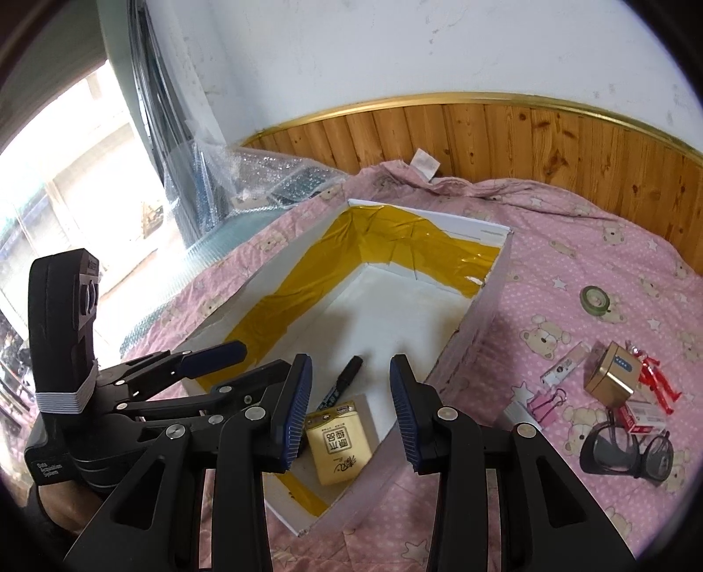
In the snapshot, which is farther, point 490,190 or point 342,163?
point 342,163

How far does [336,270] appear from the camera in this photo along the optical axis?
0.396 metres

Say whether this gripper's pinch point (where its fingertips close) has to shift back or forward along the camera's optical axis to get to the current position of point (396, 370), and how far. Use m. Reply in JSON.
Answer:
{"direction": "back", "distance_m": 0.021}

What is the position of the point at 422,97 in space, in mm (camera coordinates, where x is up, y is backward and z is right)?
(398, -439, 152)

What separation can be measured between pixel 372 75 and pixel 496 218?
1.375 feet

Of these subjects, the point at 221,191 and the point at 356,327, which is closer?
the point at 356,327

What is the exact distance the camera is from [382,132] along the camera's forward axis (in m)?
0.568

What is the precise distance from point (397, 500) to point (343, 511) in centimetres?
10.0

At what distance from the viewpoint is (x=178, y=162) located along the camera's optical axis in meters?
0.816

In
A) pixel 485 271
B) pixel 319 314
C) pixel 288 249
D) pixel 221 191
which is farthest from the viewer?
pixel 221 191

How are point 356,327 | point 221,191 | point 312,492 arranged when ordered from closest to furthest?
point 312,492 < point 356,327 < point 221,191

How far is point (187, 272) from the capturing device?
70.3 centimetres

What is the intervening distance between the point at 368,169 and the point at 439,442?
64.2 cm

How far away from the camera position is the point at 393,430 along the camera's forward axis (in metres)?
0.135

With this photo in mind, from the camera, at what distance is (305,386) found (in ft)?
0.341

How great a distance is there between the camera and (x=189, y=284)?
56.6 cm

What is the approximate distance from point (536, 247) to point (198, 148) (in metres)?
1.120

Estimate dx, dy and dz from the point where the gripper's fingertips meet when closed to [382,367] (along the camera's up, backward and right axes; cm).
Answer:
(-5.1, -17.2, 3.8)

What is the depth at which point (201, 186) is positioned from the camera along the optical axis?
92.5 centimetres

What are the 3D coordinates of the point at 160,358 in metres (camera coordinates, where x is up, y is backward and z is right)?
(-0.052, -0.169, -0.146)

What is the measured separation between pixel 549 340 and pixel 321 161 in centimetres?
77.0

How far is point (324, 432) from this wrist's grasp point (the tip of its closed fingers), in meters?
0.138

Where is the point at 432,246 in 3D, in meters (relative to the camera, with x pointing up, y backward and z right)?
(0.056, -0.321, 0.105)

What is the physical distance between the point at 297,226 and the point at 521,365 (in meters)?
0.493

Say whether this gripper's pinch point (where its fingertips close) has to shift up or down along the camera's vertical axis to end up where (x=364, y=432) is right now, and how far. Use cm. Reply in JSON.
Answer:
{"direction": "down", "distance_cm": 9.4}

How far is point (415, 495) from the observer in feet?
0.620

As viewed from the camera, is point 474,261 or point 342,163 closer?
point 474,261
